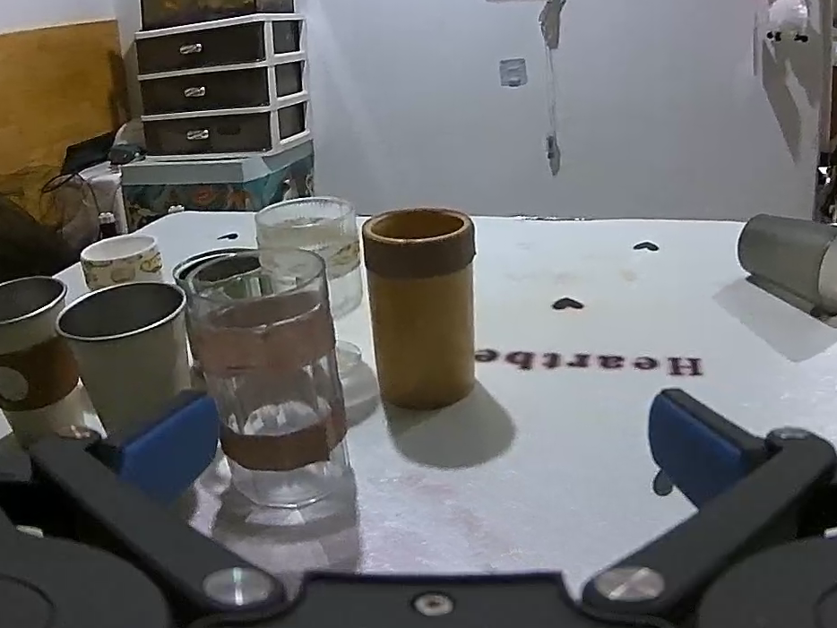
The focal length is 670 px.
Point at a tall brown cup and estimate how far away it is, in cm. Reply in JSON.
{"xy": [417, 252], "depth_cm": 40.2}
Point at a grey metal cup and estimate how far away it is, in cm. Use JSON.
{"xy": [815, 260], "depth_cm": 49.0}
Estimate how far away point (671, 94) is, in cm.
127.8
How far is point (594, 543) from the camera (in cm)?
30.2
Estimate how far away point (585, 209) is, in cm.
139.9
